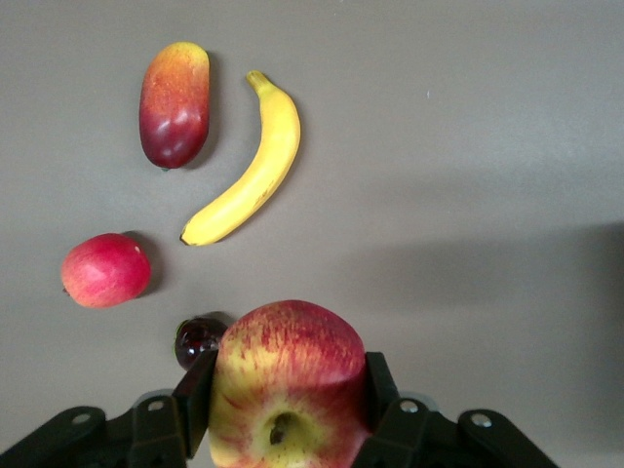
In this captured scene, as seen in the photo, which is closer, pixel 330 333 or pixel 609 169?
pixel 330 333

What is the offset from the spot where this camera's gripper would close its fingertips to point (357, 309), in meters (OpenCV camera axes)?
(0.057, 0.017, 0.255)

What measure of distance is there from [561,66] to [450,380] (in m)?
0.35

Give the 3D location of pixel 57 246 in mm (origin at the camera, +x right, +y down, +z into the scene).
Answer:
(-293, 9, 425)

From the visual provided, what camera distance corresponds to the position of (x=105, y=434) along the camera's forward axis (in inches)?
4.13

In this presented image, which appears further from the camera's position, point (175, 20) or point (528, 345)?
point (528, 345)

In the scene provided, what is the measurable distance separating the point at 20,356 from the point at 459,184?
541mm

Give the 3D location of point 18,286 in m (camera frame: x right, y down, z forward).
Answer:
(-0.344, 0.056, 0.434)

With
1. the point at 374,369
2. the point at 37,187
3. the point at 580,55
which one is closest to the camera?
the point at 374,369

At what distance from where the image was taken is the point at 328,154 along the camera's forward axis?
39.9 centimetres

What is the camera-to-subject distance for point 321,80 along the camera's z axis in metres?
0.39

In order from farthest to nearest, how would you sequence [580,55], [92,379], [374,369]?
[92,379], [580,55], [374,369]

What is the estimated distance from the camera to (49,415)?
0.45 metres

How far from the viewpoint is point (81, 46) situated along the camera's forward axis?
396 mm

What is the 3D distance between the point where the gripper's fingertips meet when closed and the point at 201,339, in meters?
0.25

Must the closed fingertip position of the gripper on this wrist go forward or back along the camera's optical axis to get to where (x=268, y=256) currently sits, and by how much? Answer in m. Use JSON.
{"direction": "forward", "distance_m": 0.252}

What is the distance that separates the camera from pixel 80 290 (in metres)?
0.36

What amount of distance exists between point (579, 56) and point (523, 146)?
0.10 meters

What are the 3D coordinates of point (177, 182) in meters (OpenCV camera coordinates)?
(-0.149, -0.060, 0.410)

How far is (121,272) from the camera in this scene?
36.8 centimetres

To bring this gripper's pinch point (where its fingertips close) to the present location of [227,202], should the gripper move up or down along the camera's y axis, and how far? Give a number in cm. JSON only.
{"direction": "up", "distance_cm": 9.8}

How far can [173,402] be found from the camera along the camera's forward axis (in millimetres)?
115

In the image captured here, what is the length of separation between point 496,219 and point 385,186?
123 millimetres

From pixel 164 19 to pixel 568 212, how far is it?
46.9 cm

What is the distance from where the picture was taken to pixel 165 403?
0.373 feet

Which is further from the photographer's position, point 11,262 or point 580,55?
point 11,262

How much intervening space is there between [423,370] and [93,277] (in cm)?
35.9
